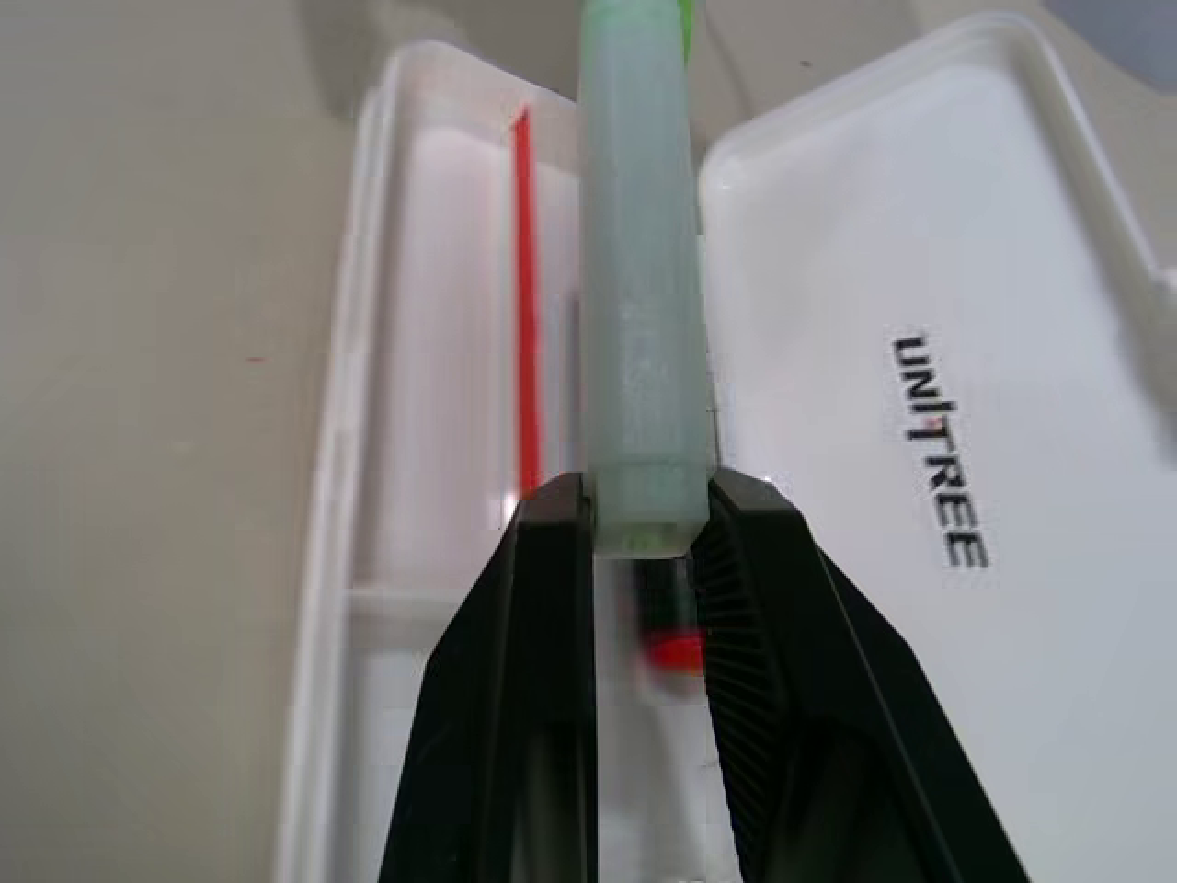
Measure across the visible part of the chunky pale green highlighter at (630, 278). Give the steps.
Physical size ≈ 1.5 cm
Edges: (581, 280), (699, 277)
Size in pixels = √((699 - 581)² + (280 - 277)²) = 118 px
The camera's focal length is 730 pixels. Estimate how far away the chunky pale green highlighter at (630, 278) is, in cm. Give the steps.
Distance = focal length · physical size / size in pixels = 730 · 1.5 / 118 = 9.3 cm
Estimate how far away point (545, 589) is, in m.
0.069
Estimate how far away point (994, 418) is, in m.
0.146
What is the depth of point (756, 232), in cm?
19.3
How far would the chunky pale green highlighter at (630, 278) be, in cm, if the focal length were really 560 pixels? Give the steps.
Distance = focal length · physical size / size in pixels = 560 · 1.5 / 118 = 7.1 cm
